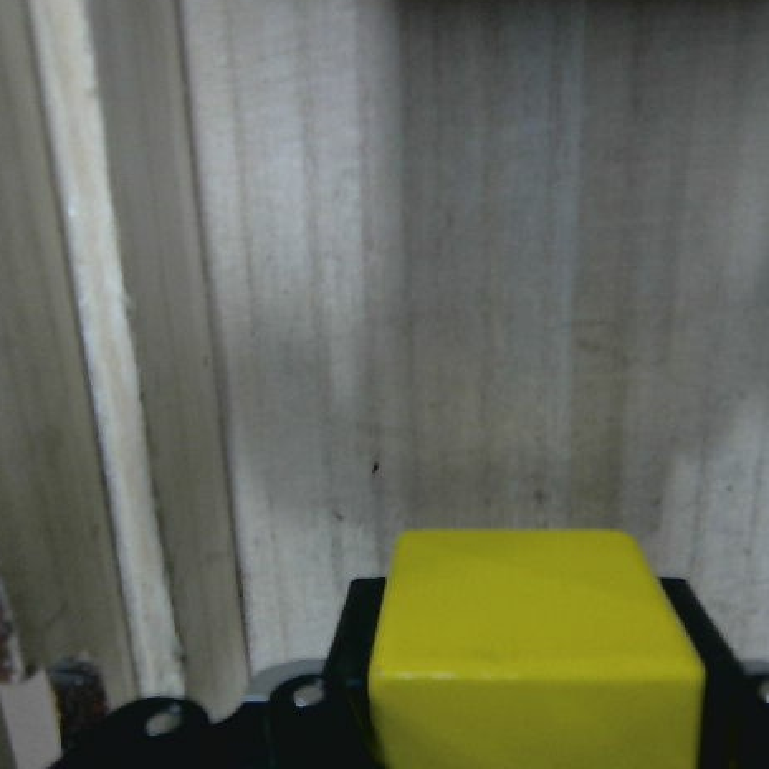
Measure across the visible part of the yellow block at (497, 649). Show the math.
Physical size ~ 4.8 cm
Edge pixels: (374, 649), (693, 649)
Size in pixels = 693 - 374 = 319 px
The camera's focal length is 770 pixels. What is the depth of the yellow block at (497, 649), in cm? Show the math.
Distance = focal length * physical size / size in pixels = 770 * 4.8 / 319 = 11.6 cm
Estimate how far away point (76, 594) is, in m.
0.12
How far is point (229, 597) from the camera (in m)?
0.17
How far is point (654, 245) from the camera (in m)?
0.16
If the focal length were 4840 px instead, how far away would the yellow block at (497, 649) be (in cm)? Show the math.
Distance = focal length * physical size / size in pixels = 4840 * 4.8 / 319 = 72.8 cm
